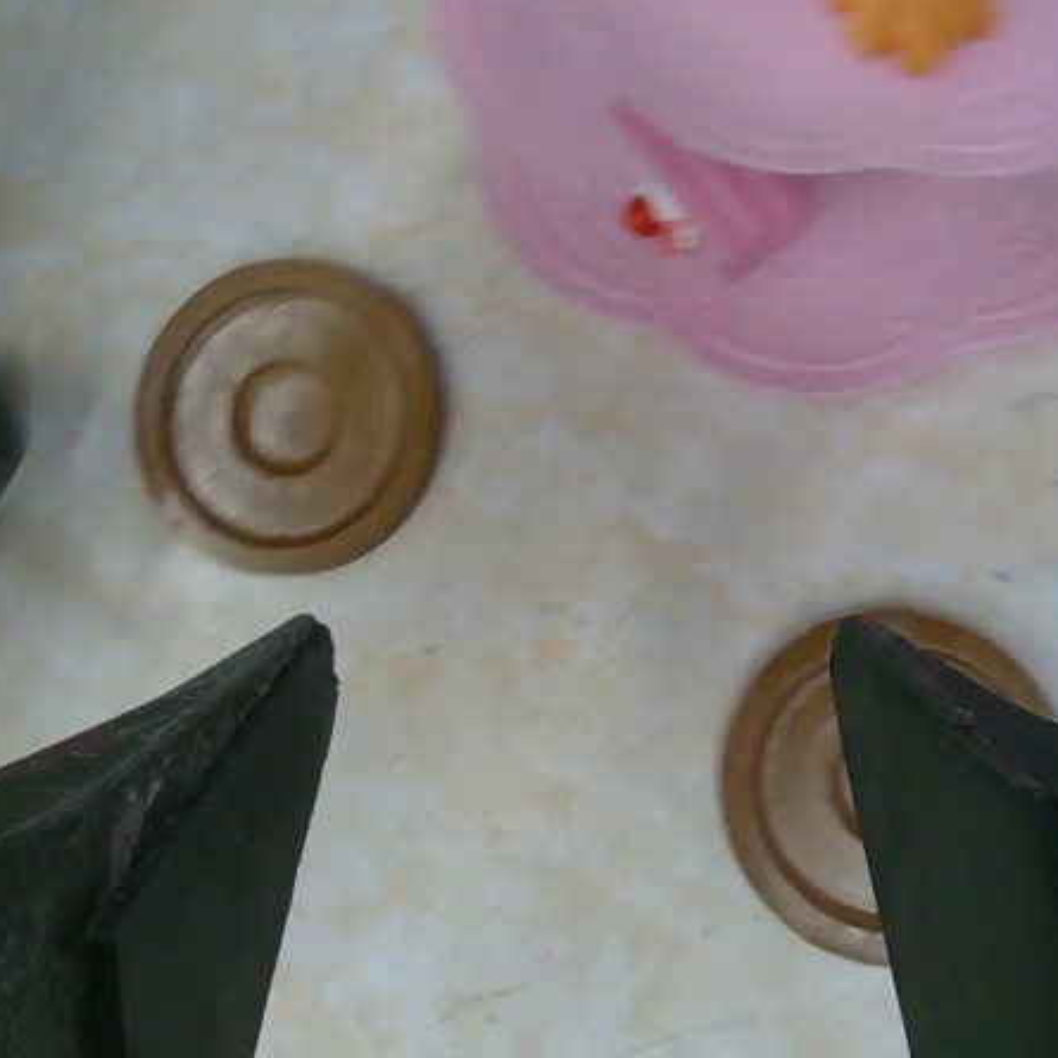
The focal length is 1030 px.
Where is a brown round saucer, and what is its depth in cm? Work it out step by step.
Pixel: (291, 379)
Edges: (290, 262), (290, 571)
Size in the image = 571 - 262 = 309 px
Actual size ≈ 10.6 cm
Distance from the camera = focal length * actual size / size in the image = 1030 * 10.6 / 309 = 35.3 cm
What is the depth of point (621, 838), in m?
0.338
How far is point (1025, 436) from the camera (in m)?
0.332
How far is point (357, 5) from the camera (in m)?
0.369
